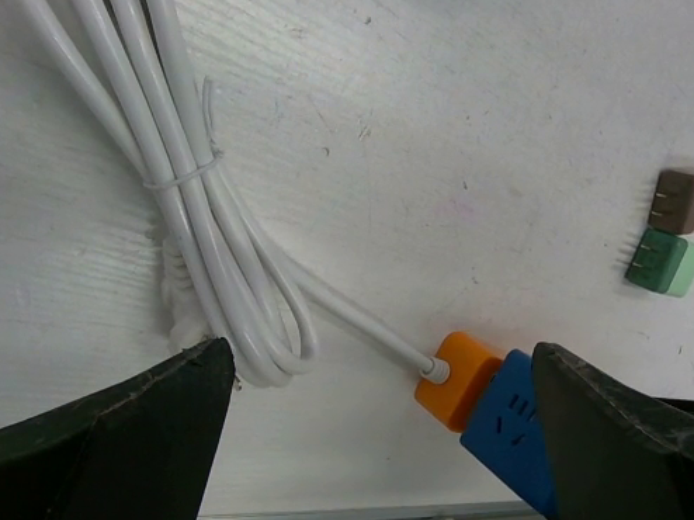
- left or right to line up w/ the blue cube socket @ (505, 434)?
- Right.
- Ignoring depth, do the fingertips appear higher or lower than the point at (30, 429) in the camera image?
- Higher.
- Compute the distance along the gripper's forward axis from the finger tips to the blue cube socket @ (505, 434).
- About 0.040 m.
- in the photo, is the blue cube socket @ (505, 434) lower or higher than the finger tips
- Lower.
